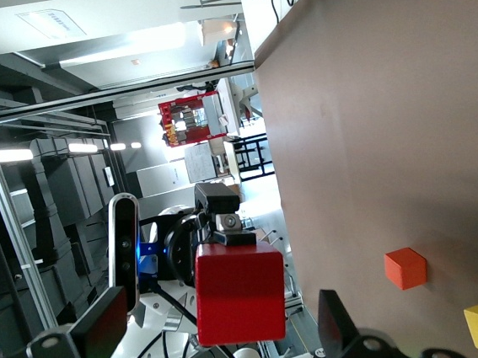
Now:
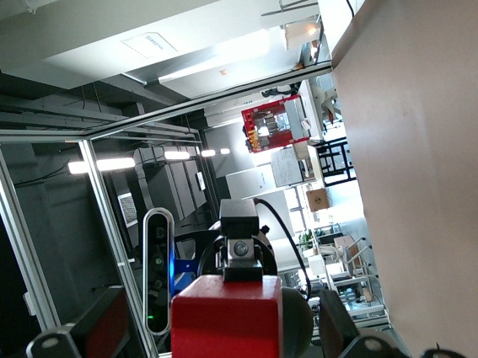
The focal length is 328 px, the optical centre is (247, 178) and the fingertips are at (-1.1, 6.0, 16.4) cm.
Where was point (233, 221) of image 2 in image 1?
[218, 200]
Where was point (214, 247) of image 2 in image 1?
[182, 228]
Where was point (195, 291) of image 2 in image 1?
[209, 252]
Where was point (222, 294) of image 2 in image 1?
[232, 253]
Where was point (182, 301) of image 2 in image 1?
[206, 259]
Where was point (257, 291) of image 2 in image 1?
[255, 250]
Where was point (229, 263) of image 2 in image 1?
[222, 233]
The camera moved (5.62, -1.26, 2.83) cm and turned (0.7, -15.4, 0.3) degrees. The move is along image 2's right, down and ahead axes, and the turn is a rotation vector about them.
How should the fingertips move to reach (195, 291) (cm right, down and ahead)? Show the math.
Match in image 1: (209, 252)
Lens distortion: small
With the camera's turn undone = (209, 252) rotated by (-0.7, 15.4, -0.3) degrees = (298, 257)
Disparity in x = 298 - 195 = 103 px
Pixels from centre = 298 - 247 = 51 px
Depth = (focal length · move right - pixels from centre · move ahead) / disparity = (328 · 5.62 - 51 · 2.83) / 103 = (1843.36 - 144.33) / 103 = 1699.03 / 103 = 16.5 cm
Right of the camera = (x - centre x) · depth / focal length = (195 - 247) · 16.5 / 328 = -2.6 cm
Down from the camera = (y - centre y) · depth / focal length = (291 - 178) · 16.5 / 328 = 5.7 cm
Offset = (right, down, depth) - fingertips = (-2.6, 5.7, 16.5) - (-1.1, 6.0, 16.4) = (-1.5, -0.3, 0.1) cm
Would closing now pinch that exact spot? yes
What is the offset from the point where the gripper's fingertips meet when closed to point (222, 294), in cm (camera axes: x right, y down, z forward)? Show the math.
Match in image 1: (232, 253)
Lens distortion: small
With the camera's turn undone = (232, 253) rotated by (-0.7, 15.4, -0.3) degrees = (322, 259)
Disparity in x = 322 - 222 = 100 px
Pixels from centre = 322 - 247 = 75 px
Depth = (focal length · move right - pixels from centre · move ahead) / disparity = (328 · 5.62 - 75 · 2.83) / 100 = (1843.36 - 212.25) / 100 = 1631.11 / 100 = 16.3 cm
Right of the camera = (x - centre x) · depth / focal length = (222 - 247) · 16.3 / 328 = -1.2 cm
Down from the camera = (y - centre y) · depth / focal length = (294 - 178) · 16.3 / 328 = 5.8 cm
Offset = (right, down, depth) - fingertips = (-1.2, 5.8, 16.3) - (-1.1, 6.0, 16.4) = (-0.1, -0.2, -0.1) cm
Would closing now pinch that exact spot? yes
